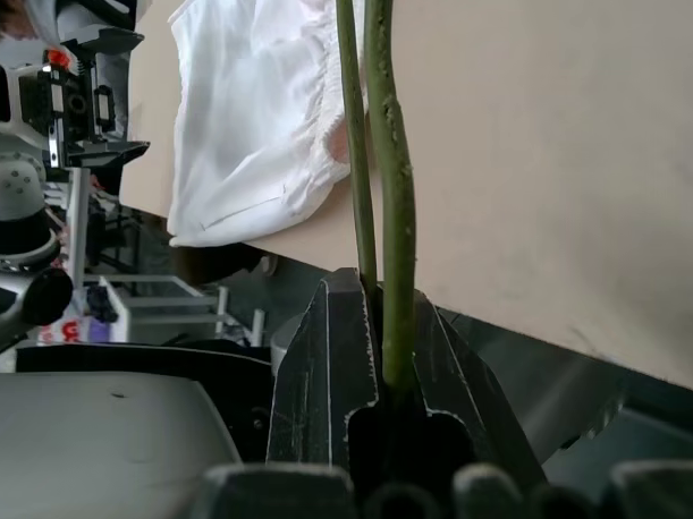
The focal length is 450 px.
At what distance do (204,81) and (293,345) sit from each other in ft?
1.330

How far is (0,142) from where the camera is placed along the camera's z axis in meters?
0.369

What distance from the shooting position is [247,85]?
350 mm

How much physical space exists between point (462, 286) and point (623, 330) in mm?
62

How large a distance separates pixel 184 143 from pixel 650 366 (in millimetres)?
427

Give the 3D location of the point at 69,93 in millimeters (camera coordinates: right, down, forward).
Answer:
(-222, -133, 348)

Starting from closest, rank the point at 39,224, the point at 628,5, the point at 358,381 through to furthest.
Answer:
the point at 358,381 < the point at 628,5 < the point at 39,224

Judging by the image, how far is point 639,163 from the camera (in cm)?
13.6

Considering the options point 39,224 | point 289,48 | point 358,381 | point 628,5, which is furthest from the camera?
point 39,224

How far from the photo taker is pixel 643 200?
5.31 inches

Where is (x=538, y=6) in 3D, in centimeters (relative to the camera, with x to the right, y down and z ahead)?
(7.0, -9.2, 16.2)

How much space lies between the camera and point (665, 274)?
13.1 cm

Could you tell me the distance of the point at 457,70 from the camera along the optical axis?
0.189 metres

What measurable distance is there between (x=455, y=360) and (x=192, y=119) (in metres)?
0.432

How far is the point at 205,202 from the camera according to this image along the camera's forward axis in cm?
40.5

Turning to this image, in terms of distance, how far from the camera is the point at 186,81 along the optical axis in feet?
1.389

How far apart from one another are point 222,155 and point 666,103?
1.067 ft

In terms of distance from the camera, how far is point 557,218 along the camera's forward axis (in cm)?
15.6

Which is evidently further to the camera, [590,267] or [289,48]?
[289,48]

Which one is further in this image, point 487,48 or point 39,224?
point 39,224

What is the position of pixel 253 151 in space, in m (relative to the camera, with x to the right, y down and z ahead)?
(-0.070, -0.082, 0.337)

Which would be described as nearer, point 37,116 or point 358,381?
point 358,381
